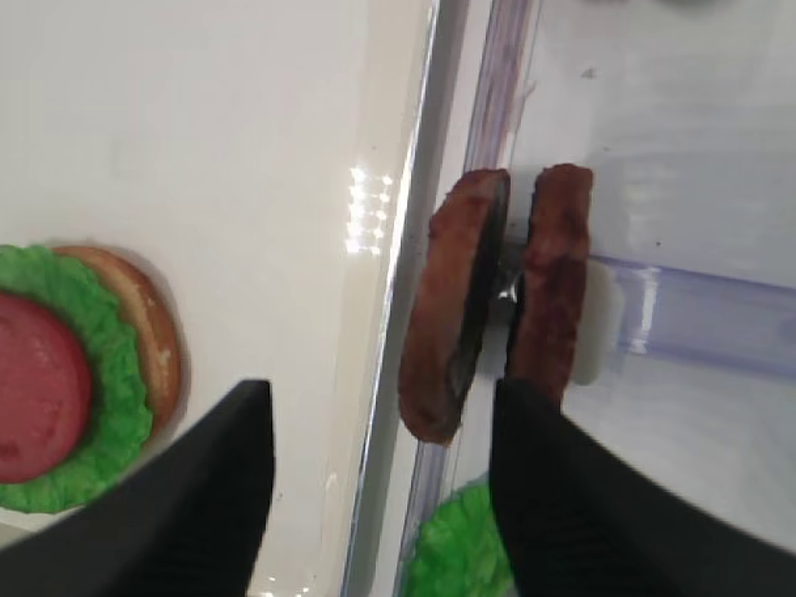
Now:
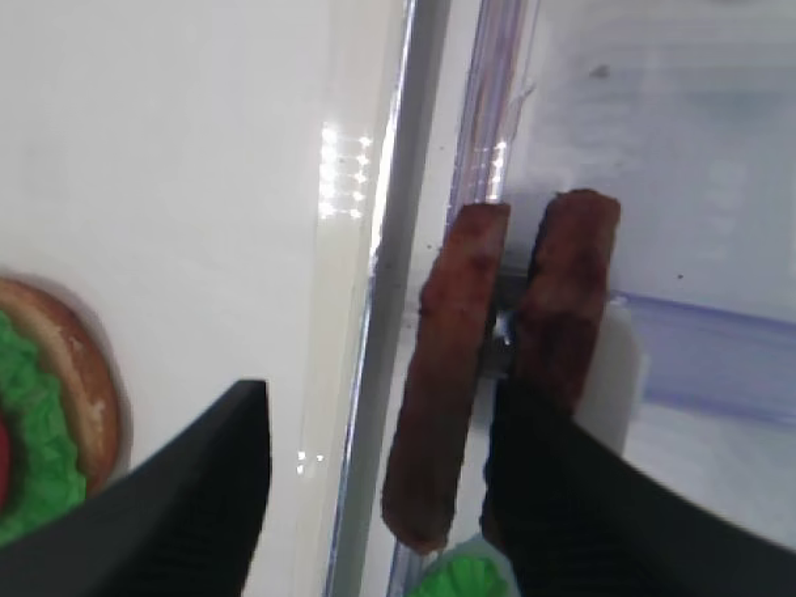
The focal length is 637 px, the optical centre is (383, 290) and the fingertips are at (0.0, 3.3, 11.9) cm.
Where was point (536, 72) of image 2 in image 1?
[536, 75]
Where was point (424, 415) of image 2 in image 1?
[432, 310]
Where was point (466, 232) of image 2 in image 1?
[467, 182]
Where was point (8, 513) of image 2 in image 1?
[85, 445]
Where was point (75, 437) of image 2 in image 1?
[145, 378]
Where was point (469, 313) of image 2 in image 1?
[467, 235]
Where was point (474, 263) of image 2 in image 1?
[472, 200]
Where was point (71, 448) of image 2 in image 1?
[141, 387]
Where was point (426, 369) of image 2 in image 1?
[433, 279]
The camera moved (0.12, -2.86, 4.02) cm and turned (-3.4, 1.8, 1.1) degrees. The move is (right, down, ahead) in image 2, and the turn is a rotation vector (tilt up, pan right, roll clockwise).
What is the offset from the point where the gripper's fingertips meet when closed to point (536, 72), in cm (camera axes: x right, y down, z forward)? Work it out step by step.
Match in image 1: (536, 75)
Lens distortion: small
With the camera's turn undone = (536, 75) rotated by (3.4, -1.8, -1.1) degrees = (514, 31)
Parallax in y = 31 - 72 = -41 px
Pixels from centre = 31 - 290 = -259 px
Depth = (focal length × move down - pixels from centre × move ahead) / parallax = (637 × (-2.86) - (-259) × 4.02) / (-41) = (-1821.82 - (-1041.18)) / (-41) = -780.64 / (-41) = 19.0 cm
Right of the camera = (x - centre x) × depth / focal length = (536 - 383) × 19.0 / 637 = 4.6 cm
Down from the camera = (y - centre y) × depth / focal length = (72 - 290) × 19.0 / 637 = -6.5 cm
From the fingertips = (right, down, depth) - fingertips = (4.6, -6.5, 19.0) - (0.0, 3.3, 11.9) = (4.6, -9.8, 7.1) cm
Between the fingers? no
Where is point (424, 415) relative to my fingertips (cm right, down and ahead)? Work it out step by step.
Match in image 1: (432, 310)
Lens distortion: small
With the camera's turn undone = (432, 310) rotated by (3.4, -1.8, -1.1) degrees = (412, 271)
Parallax in y = 271 - 415 = -144 px
Pixels from centre = 271 - 290 = -19 px
Depth = (focal length × move down - pixels from centre × move ahead) / parallax = (637 × (-2.86) - (-19) × 4.02) / (-144) = (-1821.82 - (-76.38)) / (-144) = -1745.44 / (-144) = 12.1 cm
Right of the camera = (x - centre x) × depth / focal length = (424 - 383) × 12.1 / 637 = 0.8 cm
Down from the camera = (y - centre y) × depth / focal length = (415 - 290) × 12.1 / 637 = 2.4 cm
From the fingertips = (right, down, depth) - fingertips = (0.8, 2.4, 12.1) - (0.0, 3.3, 11.9) = (0.8, -0.9, 0.2) cm
Between the fingers? yes
